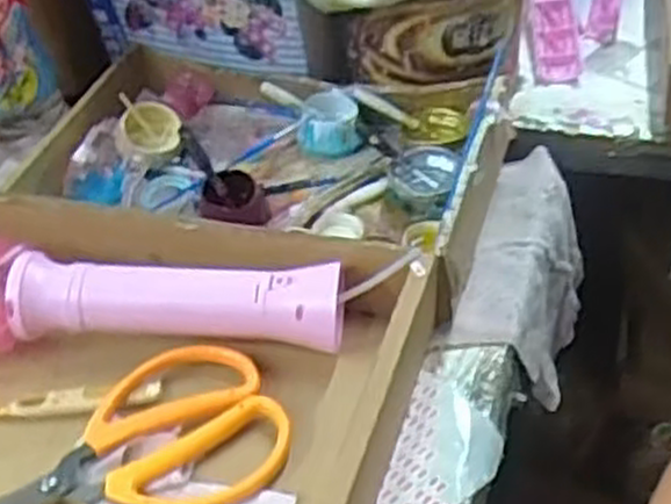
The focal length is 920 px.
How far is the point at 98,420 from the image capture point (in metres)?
0.469

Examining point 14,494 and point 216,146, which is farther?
point 216,146

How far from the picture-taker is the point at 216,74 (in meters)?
0.694

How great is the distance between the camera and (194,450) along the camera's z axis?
45.8cm

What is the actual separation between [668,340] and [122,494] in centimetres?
56.9

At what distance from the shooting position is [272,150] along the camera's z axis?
657mm

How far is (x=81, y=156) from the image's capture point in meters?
0.605

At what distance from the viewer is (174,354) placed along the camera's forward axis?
0.501m

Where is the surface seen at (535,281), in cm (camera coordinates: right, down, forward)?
(12.4, 1.9, 57.3)

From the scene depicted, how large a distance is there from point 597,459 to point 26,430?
2.326ft

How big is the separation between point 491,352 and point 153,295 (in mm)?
190

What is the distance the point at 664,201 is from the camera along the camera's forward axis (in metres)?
0.848

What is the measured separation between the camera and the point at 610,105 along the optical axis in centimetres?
68.3

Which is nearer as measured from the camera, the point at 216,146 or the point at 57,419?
the point at 57,419

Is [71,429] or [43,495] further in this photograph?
[71,429]

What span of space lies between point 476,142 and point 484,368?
0.152 m

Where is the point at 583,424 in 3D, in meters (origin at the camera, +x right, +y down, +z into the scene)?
(0.268, 0.186, 0.997)

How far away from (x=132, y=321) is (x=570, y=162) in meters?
0.344

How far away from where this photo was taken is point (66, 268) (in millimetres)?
511

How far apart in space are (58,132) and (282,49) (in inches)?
6.59

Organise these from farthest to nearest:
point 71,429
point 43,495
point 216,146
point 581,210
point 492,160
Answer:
point 581,210
point 216,146
point 492,160
point 71,429
point 43,495

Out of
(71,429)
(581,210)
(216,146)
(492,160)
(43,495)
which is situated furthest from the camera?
(581,210)

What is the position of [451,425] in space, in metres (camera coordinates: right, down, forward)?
(0.060, 0.090, 0.480)
